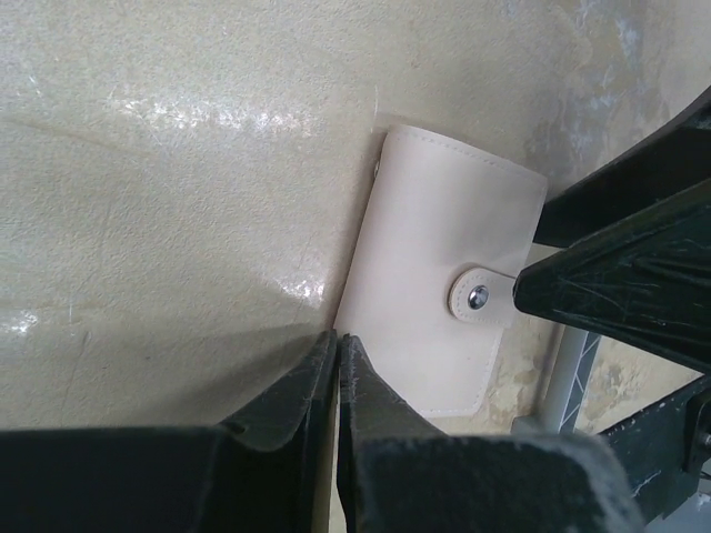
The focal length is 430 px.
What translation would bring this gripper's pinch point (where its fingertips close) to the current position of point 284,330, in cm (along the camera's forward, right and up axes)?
(0.0, -1.8, 0.4)

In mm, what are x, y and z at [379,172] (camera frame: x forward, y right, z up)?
(150, 6, 34)

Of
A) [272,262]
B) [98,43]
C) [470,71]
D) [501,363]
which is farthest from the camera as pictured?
[501,363]

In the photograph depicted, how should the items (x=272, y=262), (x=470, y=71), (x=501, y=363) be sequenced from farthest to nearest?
1. (x=501, y=363)
2. (x=470, y=71)
3. (x=272, y=262)

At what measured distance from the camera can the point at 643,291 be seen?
120 mm

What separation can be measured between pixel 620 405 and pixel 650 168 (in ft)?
0.673

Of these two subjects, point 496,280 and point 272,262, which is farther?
point 496,280

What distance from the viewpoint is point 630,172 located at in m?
0.165

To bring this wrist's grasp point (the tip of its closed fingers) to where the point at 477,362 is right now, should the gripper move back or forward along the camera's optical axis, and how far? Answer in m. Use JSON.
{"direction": "forward", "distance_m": 0.026}

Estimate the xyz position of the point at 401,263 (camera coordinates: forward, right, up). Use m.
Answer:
(0.150, 0.013, 0.002)

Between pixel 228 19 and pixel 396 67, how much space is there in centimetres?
5.7

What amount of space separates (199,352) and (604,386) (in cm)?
26.2

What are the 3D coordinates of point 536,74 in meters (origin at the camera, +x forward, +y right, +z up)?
(0.185, 0.075, 0.084)

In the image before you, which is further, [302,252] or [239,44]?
[302,252]

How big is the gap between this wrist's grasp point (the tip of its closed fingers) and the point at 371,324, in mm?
13

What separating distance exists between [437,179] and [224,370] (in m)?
0.095

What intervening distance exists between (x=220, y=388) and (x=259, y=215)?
0.057 m

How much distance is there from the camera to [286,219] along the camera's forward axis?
0.459 feet

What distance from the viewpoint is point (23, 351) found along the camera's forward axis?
4.33 inches

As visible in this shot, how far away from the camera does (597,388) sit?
27.6cm

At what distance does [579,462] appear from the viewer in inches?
1.22

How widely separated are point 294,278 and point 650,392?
0.311m

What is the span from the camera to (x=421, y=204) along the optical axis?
5.84 inches

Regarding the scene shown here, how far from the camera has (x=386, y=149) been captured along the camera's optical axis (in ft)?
0.491

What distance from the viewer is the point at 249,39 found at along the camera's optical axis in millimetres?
122

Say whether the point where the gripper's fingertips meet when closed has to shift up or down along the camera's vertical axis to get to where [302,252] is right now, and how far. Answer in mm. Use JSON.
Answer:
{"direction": "up", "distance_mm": 30}

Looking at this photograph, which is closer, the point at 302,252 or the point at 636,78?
the point at 302,252
